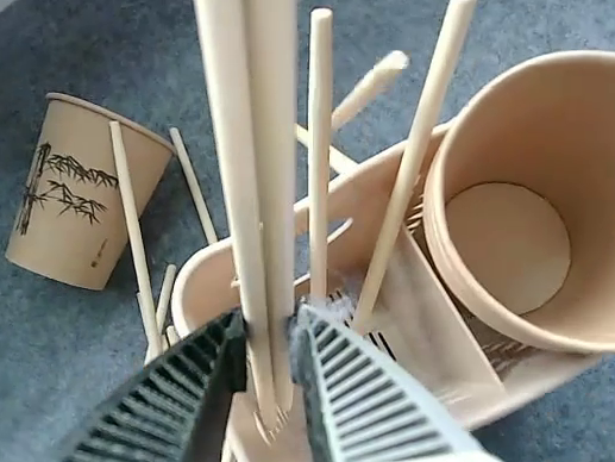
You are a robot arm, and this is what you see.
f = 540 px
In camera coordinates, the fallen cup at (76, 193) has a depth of 26.9 centimetres.
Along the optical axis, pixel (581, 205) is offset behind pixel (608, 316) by 3.4 centimetres.
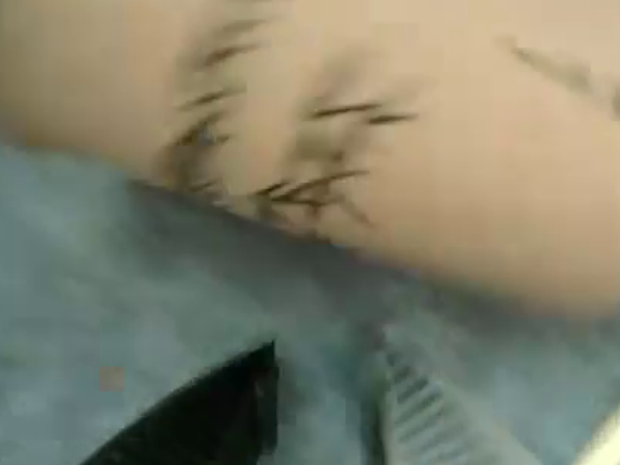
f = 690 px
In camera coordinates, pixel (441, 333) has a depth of 12.1 centimetres.
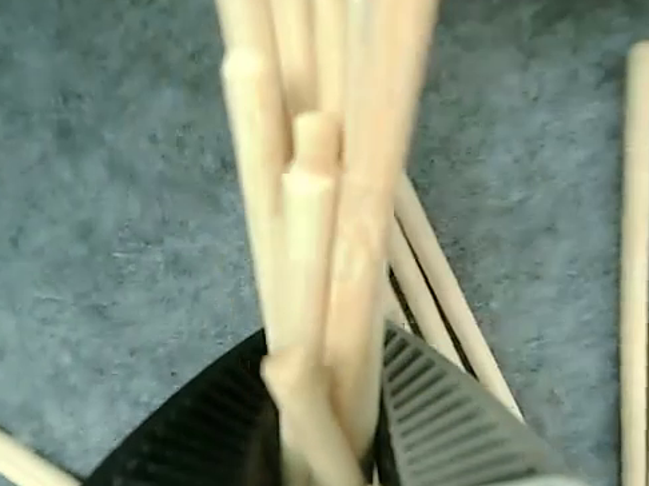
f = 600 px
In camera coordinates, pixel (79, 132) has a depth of 13.5 centimetres.
